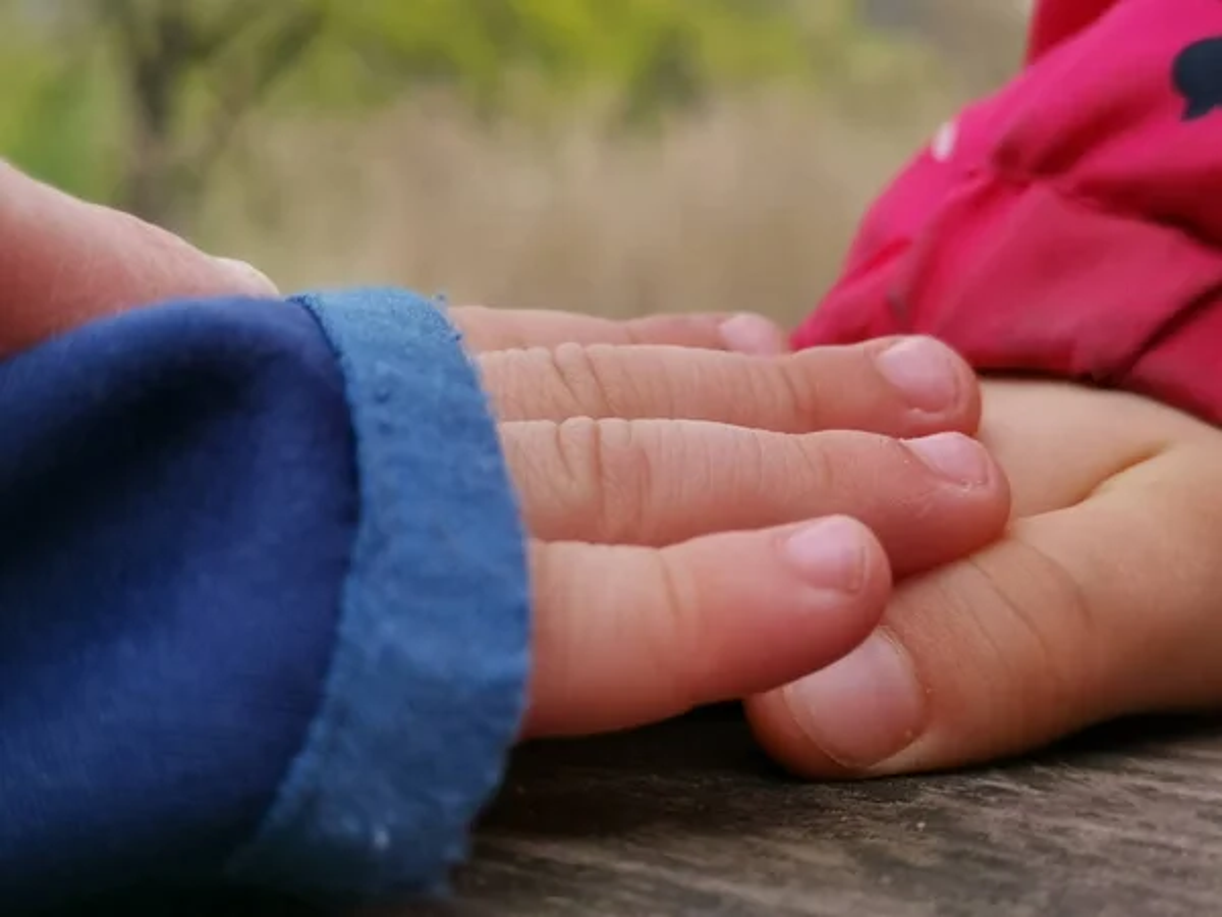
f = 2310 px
**Question:** The blue jacket cuff at (408,620) is how far from the camera? (in centimetres)
**Answer:** 19.1 cm

**Question:** What's the distance to the point at (206,571) from the camera position? (in centimetres)
**Answer:** 19.5 cm

**Question:** Quick one: depth of the point at (516,632)? (in centimetres)
**Answer:** 19.4 cm

**Question:** Does the camera see the point at (157,757) from a shorter distance than the point at (736,773)?
**Answer:** yes

**Question:** Estimate the distance that separates the blue jacket cuff at (408,620) and the point at (736,773). (in centimetres)
**Answer:** 5.3 cm

